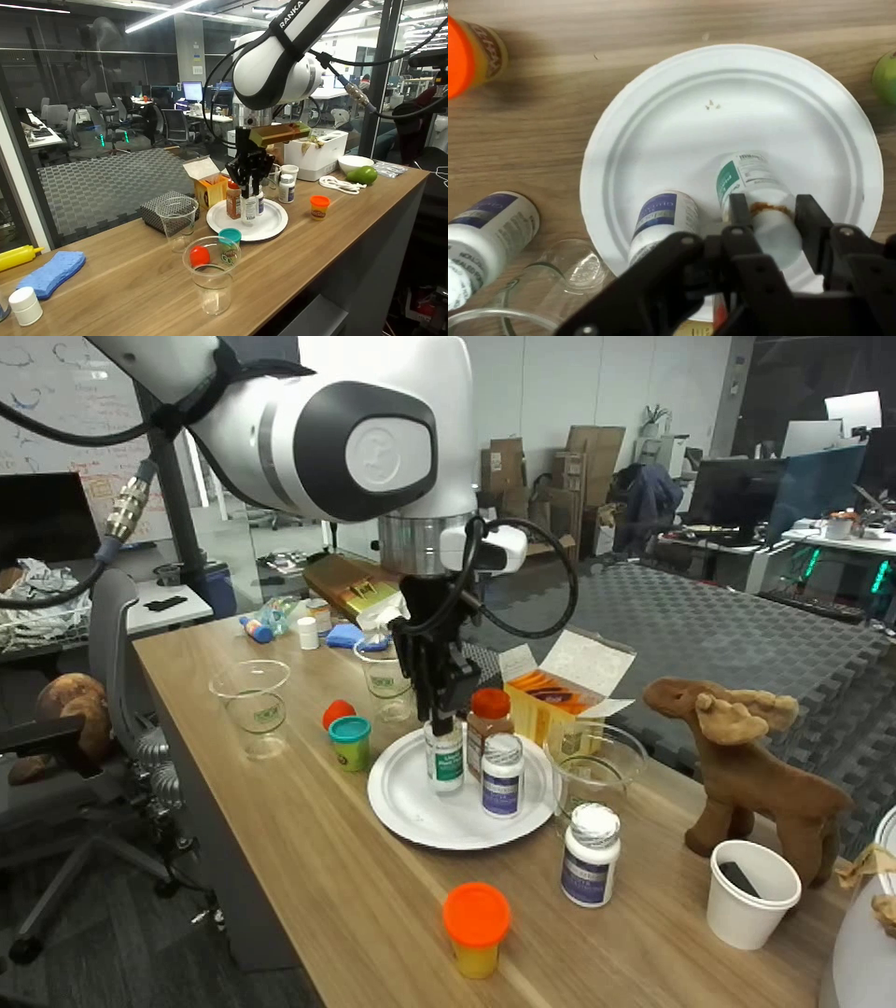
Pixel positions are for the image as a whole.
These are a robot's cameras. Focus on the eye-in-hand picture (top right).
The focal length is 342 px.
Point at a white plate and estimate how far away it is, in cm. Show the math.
Pixel: (737, 126)
Edges: (581, 174), (870, 127)
Size in pixels = √((870 - 581)² + (174 - 127)²) = 293 px
Actual size ≈ 20.2 cm
Depth = focal length × actual size / size in pixels = 342 × 20.2 / 293 = 23.6 cm
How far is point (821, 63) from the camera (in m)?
0.238
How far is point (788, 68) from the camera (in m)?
0.220
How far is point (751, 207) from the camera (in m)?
0.171
